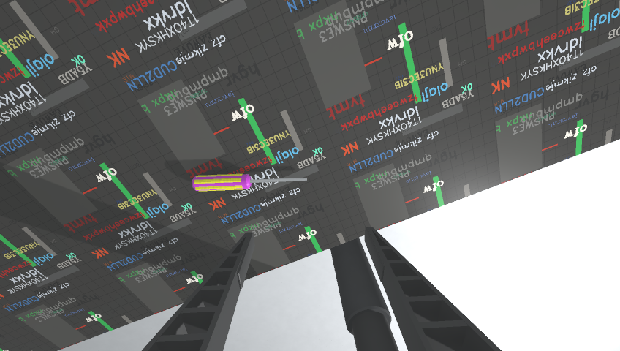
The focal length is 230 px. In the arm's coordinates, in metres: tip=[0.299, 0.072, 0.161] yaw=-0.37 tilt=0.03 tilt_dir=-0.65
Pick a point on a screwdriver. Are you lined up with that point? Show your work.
Screwdriver: at (231, 181)
Going straight down, the gripper lands at: (303, 165)
Error right in the picture ≈ -0.101 m
Error up in the picture ≈ -0.011 m
Picture right, in the arm's axes = (cos(yaw), sin(yaw)) = (cos(-0.37), sin(-0.37)) = (0.932, -0.362)
Picture up, in the arm's axes = (-sin(yaw), cos(yaw)) = (0.362, 0.932)
Move = error right × picture right + error up × picture up = -0.101 × (0.932, -0.362) + (-0.011) × (0.362, 0.932) = (-0.098, 0.026) m
Goal = tip + move = (0.299, 0.072) + (-0.098, 0.026) = (0.201, 0.098) m
Distance to move = √((-0.098)² + 0.026²) = 0.101 m
Lined up (within 0.02 m)? 0.101 ≥ 0.02, so no
